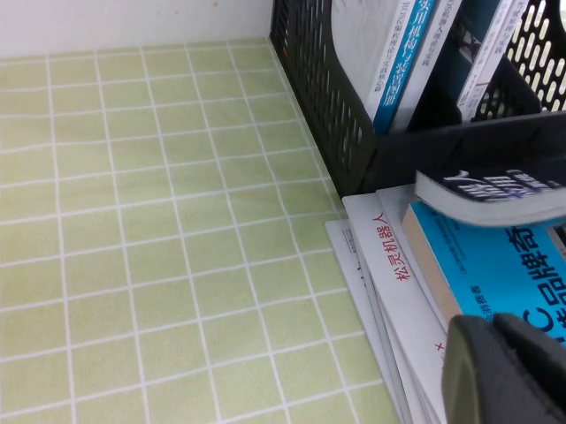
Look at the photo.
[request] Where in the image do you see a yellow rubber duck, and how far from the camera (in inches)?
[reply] not in this picture
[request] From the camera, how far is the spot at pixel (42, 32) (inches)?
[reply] 22.5
